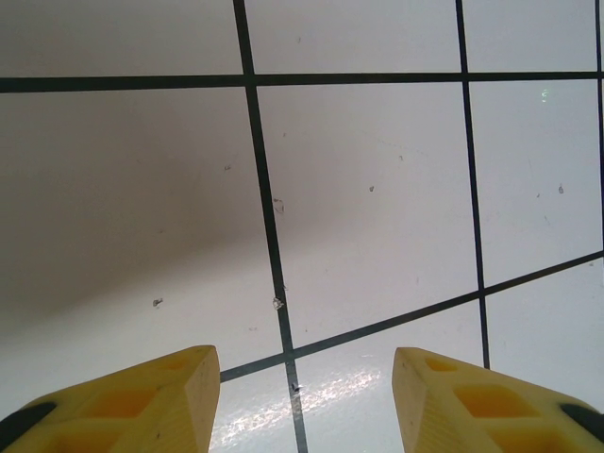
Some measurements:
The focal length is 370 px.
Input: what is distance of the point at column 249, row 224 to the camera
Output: 13.1 centimetres.
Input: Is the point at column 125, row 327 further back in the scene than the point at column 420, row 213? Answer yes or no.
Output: no
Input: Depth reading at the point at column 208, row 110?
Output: It's 12.3 centimetres away.
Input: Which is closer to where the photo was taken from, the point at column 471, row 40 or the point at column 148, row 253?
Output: The point at column 148, row 253 is closest.
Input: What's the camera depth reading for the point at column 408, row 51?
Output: Around 15.2 centimetres.
